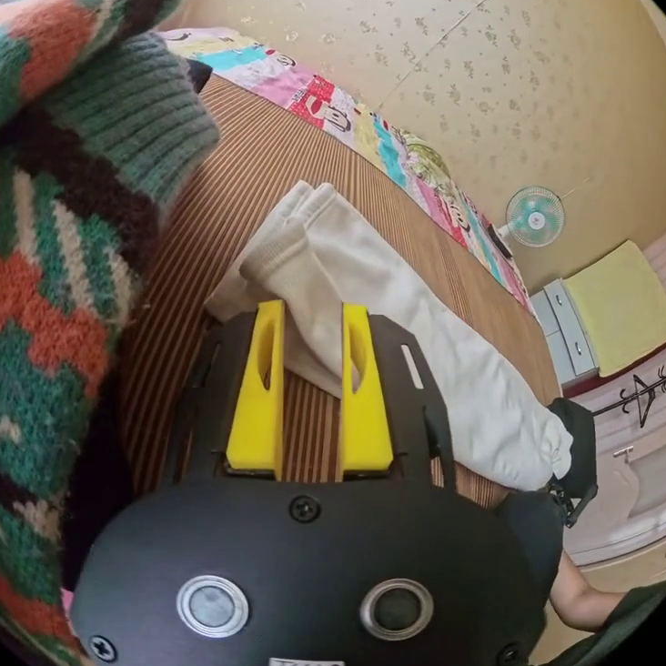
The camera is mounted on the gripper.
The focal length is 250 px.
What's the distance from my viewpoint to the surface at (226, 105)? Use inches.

13.5

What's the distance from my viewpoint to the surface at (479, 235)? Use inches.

43.7

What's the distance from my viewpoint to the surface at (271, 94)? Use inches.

18.7

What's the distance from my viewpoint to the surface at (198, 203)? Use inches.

9.5

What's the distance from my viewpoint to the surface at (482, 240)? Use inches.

43.8

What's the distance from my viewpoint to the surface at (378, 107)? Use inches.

39.7

